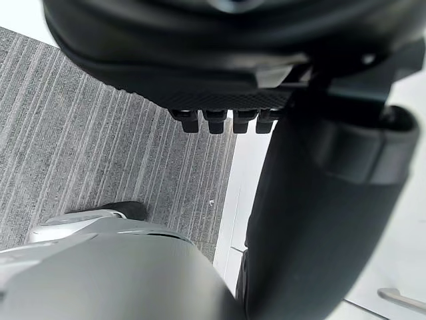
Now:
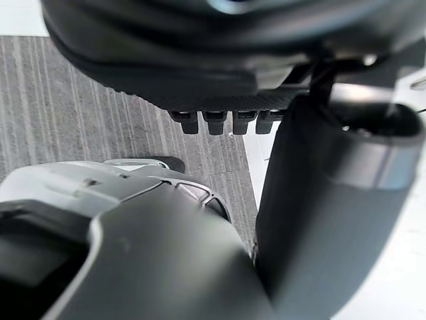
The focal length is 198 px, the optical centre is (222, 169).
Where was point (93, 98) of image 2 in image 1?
[87, 122]
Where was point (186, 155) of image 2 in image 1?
[154, 208]
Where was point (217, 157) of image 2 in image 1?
[188, 220]
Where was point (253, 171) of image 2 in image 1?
[218, 250]
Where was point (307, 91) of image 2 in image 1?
on the gripper
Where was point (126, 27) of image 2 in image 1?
on the gripper
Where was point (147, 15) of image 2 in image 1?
on the gripper
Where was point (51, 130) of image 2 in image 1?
[28, 138]
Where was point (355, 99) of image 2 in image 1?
moved
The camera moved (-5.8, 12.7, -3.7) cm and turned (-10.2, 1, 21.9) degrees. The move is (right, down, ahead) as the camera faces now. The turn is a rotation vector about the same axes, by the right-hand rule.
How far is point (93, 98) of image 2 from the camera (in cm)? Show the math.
Same point in image 1: (87, 122)
Lens distortion: small
With the camera's turn undone = (87, 122) rotated by (10.2, -1, -21.9) degrees = (62, 142)
Shift in y = 142 - 98 = 44 px
Pixels from centre = 142 - 169 = -27 px
Depth = (focal length * move down - pixels from centre * move ahead) / shift = (198 * 12.7 - (-27) * (-3.7)) / 44 = (2514.6 - 99.9) / 44 = 2414.7 / 44 = 54.9 cm
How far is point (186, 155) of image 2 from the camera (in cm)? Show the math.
Same point in image 1: (154, 208)
Lens distortion: small
With the camera's turn undone = (154, 208) rotated by (10.2, -1, -21.9) degrees = (165, 196)
Shift in y = 196 - 155 = 41 px
Pixels from centre = 196 - 169 = 27 px
Depth = (focal length * move down - pixels from centre * move ahead) / shift = (198 * 12.7 - 27 * (-3.7)) / 41 = (2514.6 - (-99.9)) / 41 = 2614.5 / 41 = 63.8 cm
